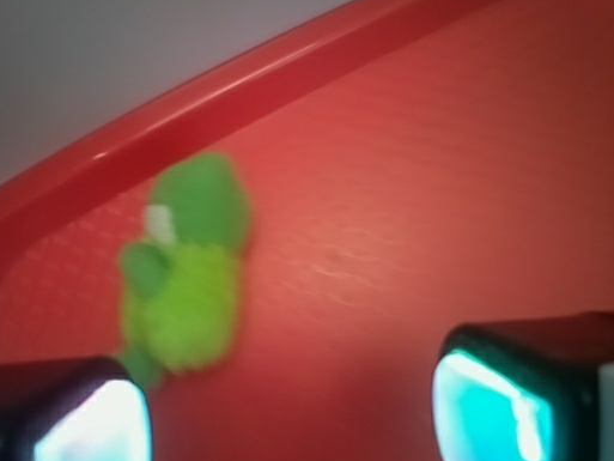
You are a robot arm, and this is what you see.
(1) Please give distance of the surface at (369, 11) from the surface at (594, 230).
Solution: 12.0cm
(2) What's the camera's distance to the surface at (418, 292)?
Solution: Looks like 14.1cm.
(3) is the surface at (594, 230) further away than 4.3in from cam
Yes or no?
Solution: Yes
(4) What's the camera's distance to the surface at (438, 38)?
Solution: Roughly 16.2cm from the viewpoint.
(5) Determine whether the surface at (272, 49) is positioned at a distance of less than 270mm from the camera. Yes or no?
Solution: Yes
